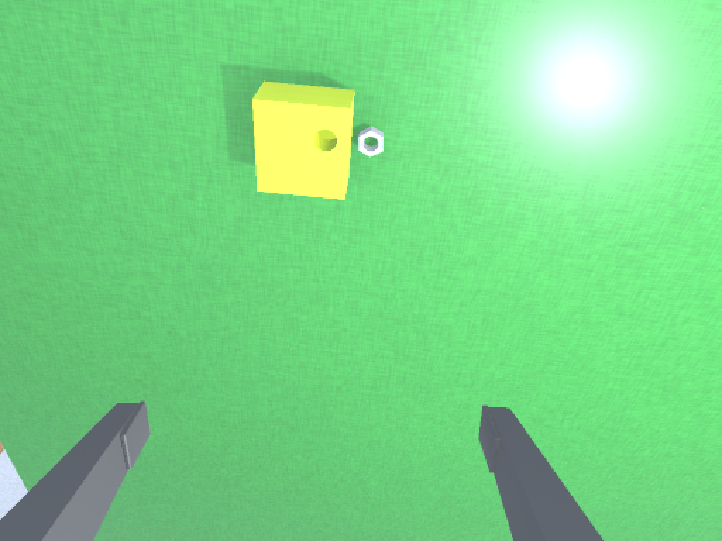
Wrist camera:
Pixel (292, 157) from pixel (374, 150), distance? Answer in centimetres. approximately 6cm
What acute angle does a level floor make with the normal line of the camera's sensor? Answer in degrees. approximately 53 degrees
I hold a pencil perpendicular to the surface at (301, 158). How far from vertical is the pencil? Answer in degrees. approximately 0 degrees
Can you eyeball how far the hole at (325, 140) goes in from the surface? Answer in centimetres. approximately 2cm
